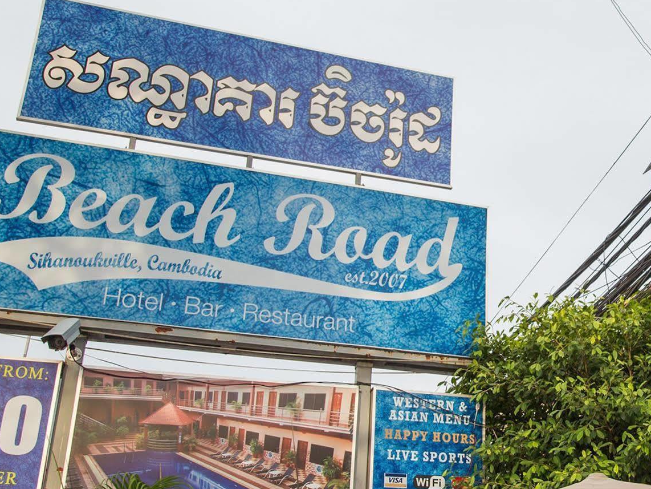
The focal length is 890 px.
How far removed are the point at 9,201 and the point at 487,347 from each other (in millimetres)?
5418

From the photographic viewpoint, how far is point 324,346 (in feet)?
31.4

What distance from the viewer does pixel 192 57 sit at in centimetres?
1053

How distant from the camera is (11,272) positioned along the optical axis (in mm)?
8902

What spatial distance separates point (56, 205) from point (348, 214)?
3240mm

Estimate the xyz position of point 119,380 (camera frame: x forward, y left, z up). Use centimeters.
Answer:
(903, 212, -140)

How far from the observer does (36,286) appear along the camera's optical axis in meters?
8.93

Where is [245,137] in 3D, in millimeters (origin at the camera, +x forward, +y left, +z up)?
(10343, 921, 1233)

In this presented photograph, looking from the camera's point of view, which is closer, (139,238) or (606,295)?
(139,238)

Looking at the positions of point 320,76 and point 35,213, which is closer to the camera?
point 35,213

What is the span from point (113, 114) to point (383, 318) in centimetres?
378

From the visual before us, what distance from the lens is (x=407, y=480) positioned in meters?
9.46

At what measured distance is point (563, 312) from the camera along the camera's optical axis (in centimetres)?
953

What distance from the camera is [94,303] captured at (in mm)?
9063

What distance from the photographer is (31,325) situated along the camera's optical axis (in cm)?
890

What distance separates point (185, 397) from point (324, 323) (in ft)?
5.58

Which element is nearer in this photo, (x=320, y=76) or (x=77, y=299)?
(x=77, y=299)

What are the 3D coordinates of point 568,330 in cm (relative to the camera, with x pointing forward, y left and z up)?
(945, -252, -90)

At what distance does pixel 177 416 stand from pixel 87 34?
4.52 metres

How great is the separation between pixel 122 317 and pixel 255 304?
55.7 inches

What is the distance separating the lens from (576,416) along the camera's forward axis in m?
9.20
